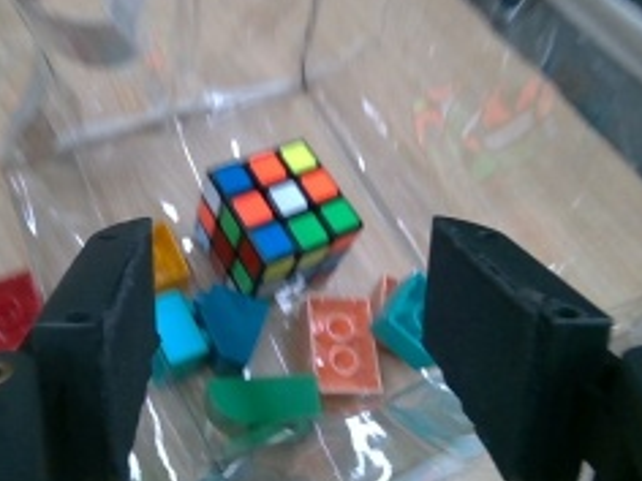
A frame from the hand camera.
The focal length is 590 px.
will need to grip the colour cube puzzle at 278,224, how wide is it 7.5 centimetres wide.
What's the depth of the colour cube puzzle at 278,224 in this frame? 26.7 centimetres.
